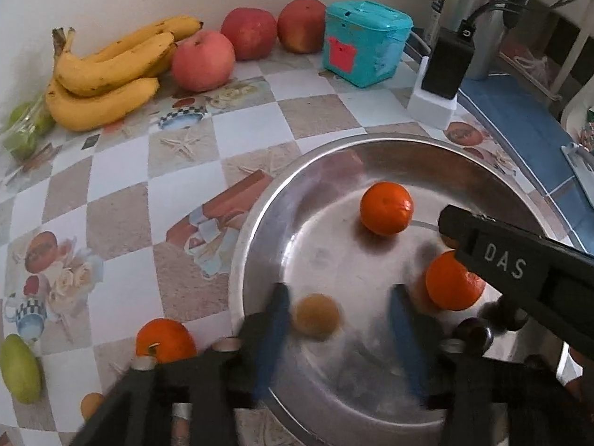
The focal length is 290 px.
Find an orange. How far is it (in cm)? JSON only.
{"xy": [387, 203], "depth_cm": 18.4}
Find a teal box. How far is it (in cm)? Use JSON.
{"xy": [367, 35], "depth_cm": 24.8}
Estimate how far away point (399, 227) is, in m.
0.187
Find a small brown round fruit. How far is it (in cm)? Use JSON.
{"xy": [317, 317], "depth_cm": 15.3}
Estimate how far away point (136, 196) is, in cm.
19.4
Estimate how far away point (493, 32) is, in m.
0.313
